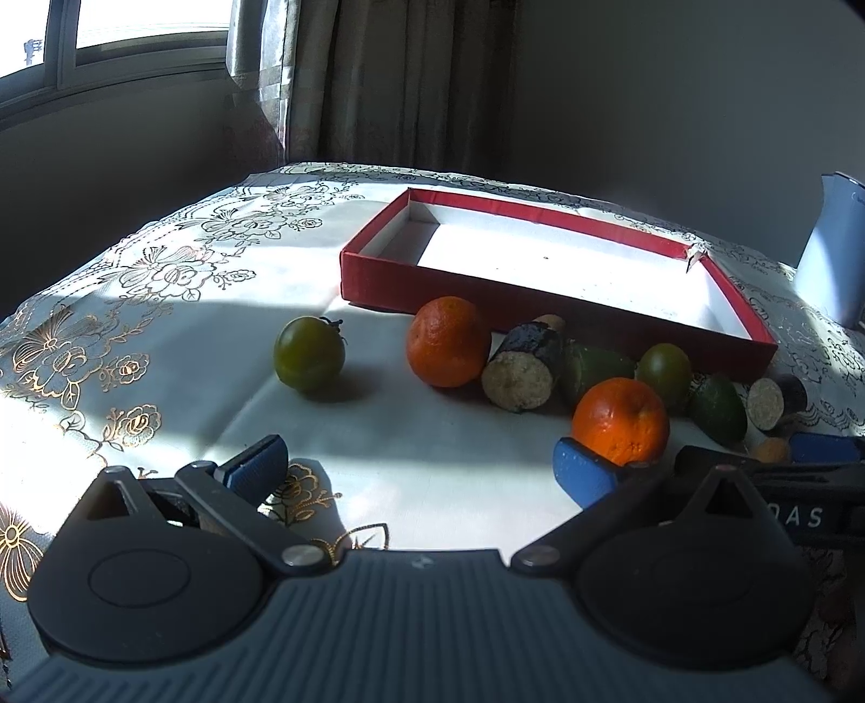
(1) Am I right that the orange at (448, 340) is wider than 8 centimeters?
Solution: No
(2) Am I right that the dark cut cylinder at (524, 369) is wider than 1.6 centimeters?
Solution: Yes
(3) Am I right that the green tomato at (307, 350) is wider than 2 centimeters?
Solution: Yes
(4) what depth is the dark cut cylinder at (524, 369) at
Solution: I'd estimate 17.6 centimeters.
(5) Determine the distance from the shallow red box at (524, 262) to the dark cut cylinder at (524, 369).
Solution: That's roughly 17.7 centimeters.
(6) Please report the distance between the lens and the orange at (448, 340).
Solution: Looks like 17.7 centimeters.
